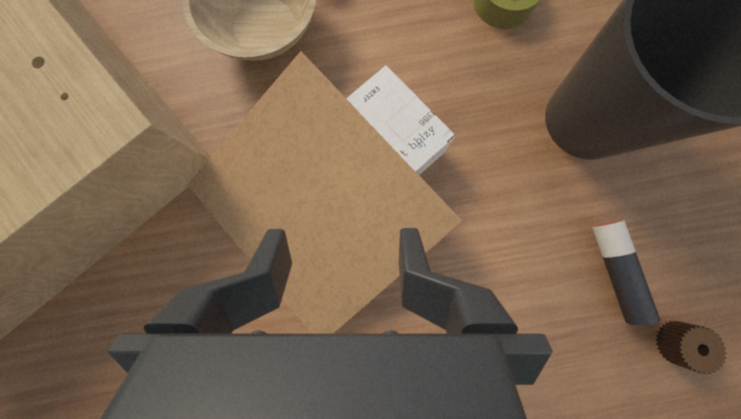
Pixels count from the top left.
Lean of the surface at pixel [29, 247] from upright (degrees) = 0
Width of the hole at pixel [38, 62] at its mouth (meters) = 0.007
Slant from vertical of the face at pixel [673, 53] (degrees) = 8
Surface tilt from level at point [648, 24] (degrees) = 82
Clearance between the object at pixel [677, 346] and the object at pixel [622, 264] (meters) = 0.012
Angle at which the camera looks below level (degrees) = 82
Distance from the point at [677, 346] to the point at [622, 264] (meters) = 0.057
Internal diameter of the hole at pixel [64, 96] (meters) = 0.004
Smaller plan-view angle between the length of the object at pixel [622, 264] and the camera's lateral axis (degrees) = 76
